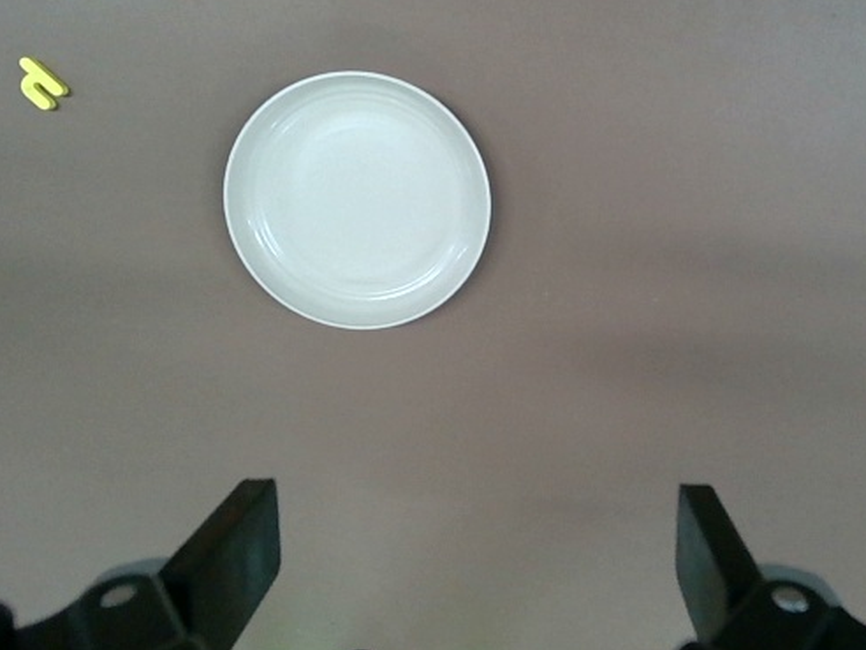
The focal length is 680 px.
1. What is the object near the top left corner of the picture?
It is a small yellow letter "h".
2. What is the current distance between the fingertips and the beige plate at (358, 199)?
approx 40.0 cm
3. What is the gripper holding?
Nothing; it's open and empty.
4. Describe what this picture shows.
An open black gripper faces a plain brownish-grey surface with a round white plate and a small yellow letter "h" on it.
